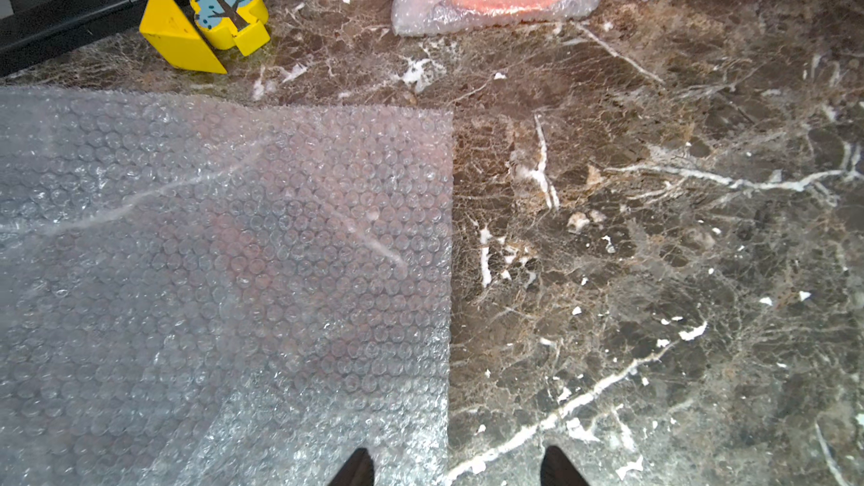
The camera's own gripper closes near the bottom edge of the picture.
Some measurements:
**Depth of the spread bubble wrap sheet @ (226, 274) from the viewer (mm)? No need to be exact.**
Approximately 213 mm.

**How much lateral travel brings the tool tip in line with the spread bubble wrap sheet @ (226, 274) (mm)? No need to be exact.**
Left 150 mm.

